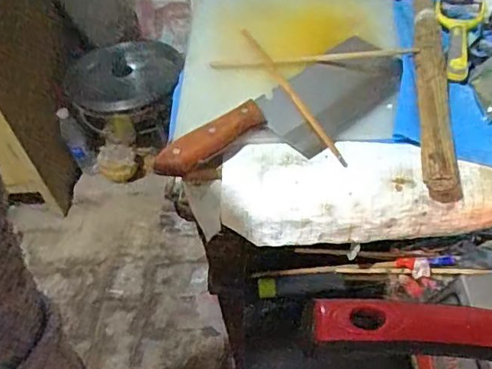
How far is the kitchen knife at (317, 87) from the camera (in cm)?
52.8
